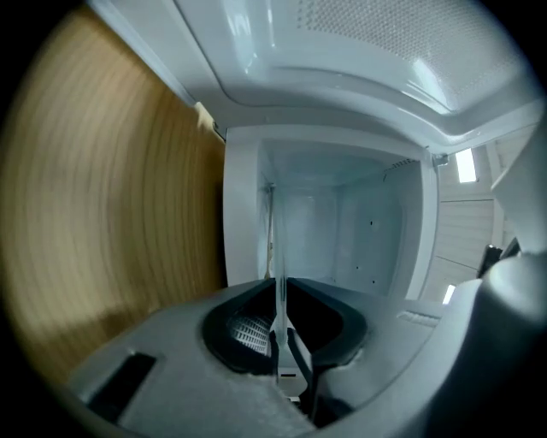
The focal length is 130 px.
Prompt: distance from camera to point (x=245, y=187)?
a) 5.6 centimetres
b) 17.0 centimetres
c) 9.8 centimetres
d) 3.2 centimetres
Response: c

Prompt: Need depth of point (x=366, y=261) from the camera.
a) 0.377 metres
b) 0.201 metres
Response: b

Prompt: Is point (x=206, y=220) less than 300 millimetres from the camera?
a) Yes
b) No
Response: a

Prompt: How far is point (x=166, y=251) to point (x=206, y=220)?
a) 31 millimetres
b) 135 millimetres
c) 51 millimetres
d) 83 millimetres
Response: c

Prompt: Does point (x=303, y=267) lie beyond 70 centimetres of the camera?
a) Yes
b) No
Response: b

